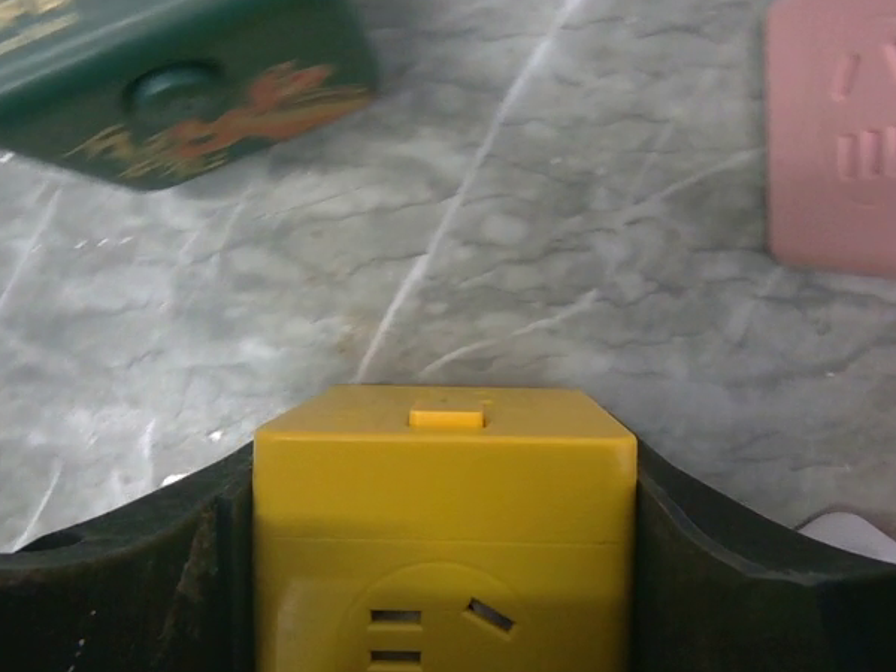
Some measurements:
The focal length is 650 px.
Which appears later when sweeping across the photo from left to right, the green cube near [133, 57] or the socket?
the socket

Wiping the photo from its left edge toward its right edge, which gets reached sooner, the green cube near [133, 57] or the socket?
the green cube

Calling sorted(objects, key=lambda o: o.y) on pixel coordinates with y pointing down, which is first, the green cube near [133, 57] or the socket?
the green cube

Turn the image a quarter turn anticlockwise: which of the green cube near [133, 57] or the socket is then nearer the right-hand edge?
the socket

